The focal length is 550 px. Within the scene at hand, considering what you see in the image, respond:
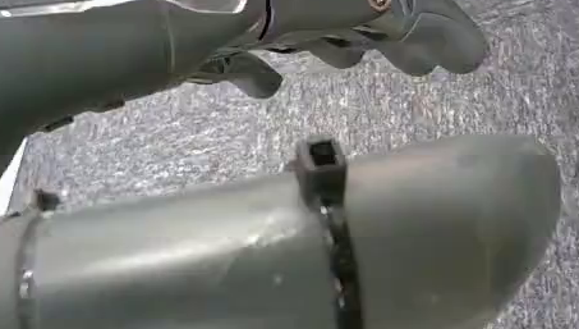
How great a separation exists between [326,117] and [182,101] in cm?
27.9

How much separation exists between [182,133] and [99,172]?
0.178 meters

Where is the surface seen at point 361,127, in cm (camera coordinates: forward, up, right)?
(69.2, 4.6, 9.2)

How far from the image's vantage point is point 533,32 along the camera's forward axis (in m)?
0.611

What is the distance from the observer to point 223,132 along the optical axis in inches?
32.34

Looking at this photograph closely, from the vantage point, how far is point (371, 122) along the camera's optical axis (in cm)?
68.7

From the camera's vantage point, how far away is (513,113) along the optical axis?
588 mm

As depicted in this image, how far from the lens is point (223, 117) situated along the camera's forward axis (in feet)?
2.734

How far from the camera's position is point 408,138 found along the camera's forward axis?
65.2cm

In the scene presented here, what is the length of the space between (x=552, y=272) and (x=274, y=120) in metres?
0.419

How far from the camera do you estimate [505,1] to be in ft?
2.118

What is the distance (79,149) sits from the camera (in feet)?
3.266

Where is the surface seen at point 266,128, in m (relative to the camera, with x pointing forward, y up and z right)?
(0.778, 0.049, -0.029)

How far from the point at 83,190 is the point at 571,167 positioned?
753mm

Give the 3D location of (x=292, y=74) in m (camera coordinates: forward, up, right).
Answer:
(0.787, 0.125, 0.006)

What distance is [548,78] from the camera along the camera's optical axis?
581mm

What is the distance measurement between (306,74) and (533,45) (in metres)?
0.303
